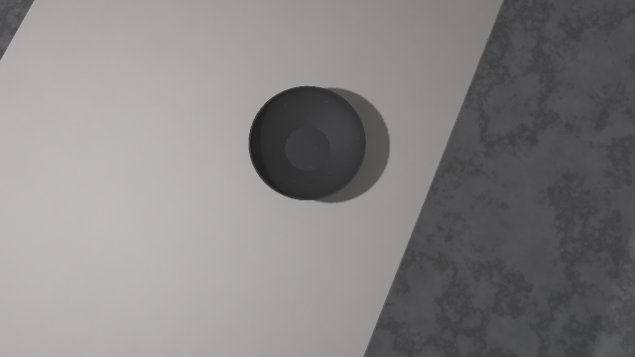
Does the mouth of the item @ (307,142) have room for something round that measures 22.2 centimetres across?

No.

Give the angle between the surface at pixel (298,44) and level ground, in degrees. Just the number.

0

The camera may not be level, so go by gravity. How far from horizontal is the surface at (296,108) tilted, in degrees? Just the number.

35

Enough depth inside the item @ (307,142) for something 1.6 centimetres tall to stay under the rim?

Yes.

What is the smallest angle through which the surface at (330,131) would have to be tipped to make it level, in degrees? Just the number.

28

